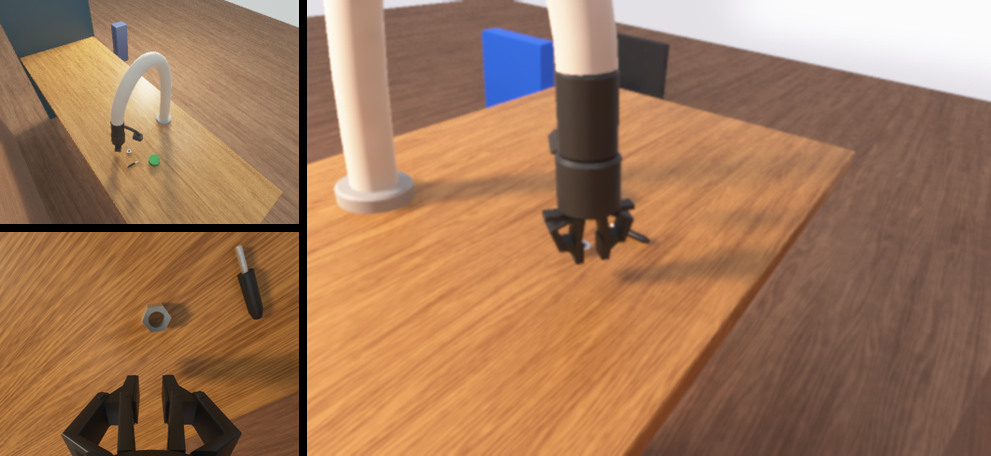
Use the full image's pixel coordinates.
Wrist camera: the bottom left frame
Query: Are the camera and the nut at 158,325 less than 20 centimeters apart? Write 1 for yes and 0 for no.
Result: 1
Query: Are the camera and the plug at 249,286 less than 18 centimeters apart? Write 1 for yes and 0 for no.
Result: 1
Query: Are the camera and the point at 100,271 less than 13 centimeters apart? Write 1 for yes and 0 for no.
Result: 1
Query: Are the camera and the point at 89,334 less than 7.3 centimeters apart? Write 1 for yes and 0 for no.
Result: 0
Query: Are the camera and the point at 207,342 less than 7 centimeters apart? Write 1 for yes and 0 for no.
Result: 0
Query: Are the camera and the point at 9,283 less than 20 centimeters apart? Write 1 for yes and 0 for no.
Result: 1
